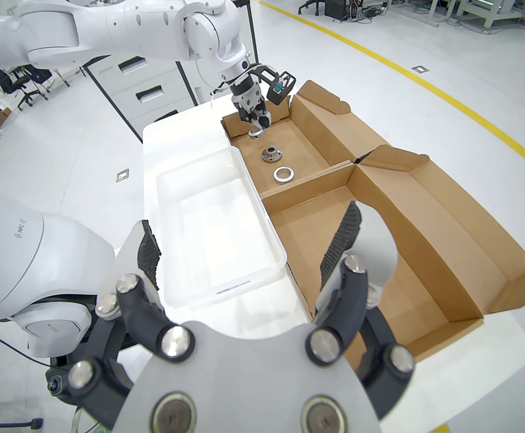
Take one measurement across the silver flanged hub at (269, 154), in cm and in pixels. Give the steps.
True span ≈ 5.6 cm
Opposite edges: (261, 154), (281, 154)
Apparent span = 281 − 261 = 20 px
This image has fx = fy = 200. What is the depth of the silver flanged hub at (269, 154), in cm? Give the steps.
Depth = focal length × true span ÷ apparent span = 200 × 5.6 ÷ 20 = 56.0 cm
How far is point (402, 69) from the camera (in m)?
1.789
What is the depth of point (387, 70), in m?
1.841
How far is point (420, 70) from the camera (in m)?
1.750
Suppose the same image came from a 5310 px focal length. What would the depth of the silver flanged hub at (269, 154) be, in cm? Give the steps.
Depth = focal length × true span ÷ apparent span = 5310 × 5.6 ÷ 20 = 1486.8 cm
